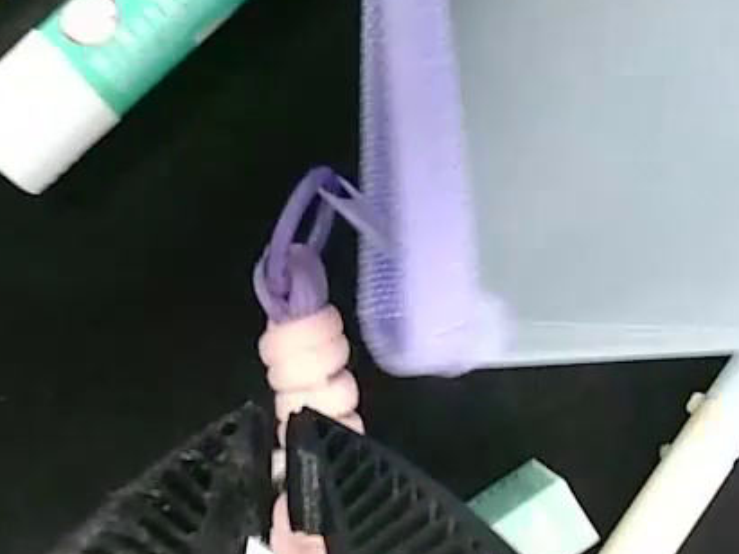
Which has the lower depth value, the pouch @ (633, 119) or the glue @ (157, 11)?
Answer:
the glue
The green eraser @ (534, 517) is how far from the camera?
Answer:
16.9 cm
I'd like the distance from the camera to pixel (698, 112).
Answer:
18.2 cm
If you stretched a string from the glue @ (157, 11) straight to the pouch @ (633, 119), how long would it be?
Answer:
10.1 cm
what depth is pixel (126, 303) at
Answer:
16.2 cm
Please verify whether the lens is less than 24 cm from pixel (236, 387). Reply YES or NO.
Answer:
YES
